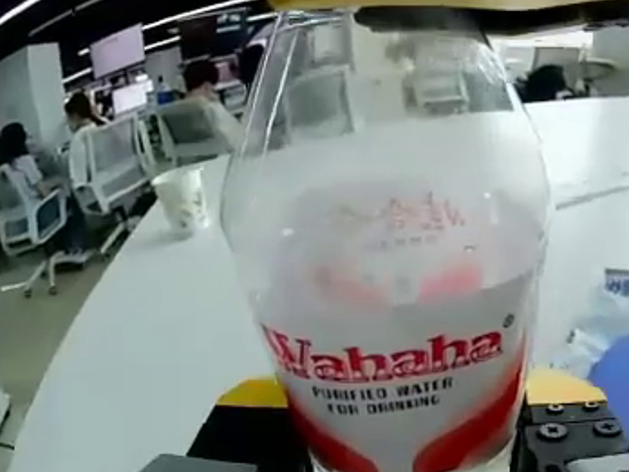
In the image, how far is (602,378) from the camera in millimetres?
156

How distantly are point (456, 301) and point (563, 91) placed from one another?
2782mm

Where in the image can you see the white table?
(163, 326)

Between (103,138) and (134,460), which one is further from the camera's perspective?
(103,138)

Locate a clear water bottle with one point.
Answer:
(389, 290)

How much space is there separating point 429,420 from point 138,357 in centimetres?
30.3

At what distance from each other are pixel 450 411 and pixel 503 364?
0.013m

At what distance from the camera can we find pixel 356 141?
0.178ft

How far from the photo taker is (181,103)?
2116mm

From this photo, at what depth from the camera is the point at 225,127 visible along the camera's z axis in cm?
212.4

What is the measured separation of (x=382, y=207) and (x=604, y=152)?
0.637 m

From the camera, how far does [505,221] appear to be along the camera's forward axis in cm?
5.3

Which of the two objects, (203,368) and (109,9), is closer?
(203,368)

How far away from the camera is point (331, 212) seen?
5.6 centimetres

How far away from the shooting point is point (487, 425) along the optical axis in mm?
65

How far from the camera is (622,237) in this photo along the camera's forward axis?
282 mm

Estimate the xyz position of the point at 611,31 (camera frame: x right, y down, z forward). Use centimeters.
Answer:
(224.2, -161.2, 199.3)

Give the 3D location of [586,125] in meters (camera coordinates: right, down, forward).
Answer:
(0.562, -0.231, 0.630)

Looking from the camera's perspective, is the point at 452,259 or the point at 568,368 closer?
the point at 452,259
